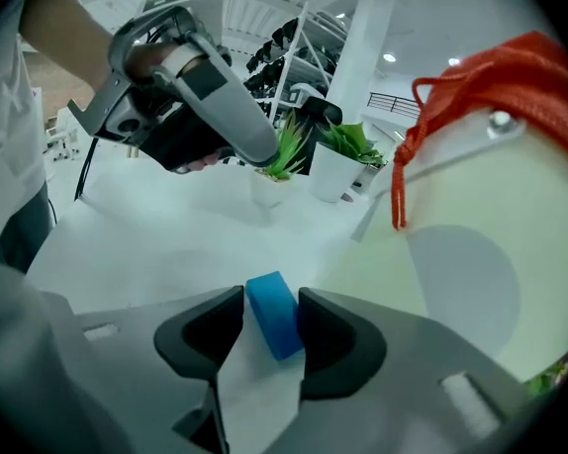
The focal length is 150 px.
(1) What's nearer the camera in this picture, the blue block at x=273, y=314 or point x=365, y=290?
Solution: point x=365, y=290
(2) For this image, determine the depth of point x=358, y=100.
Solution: around 40.5 in
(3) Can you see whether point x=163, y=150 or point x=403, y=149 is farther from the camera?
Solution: point x=163, y=150
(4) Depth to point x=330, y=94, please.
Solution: around 41.0 in
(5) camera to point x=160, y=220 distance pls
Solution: around 5.4 in
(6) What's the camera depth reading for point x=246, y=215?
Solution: around 7.5 in
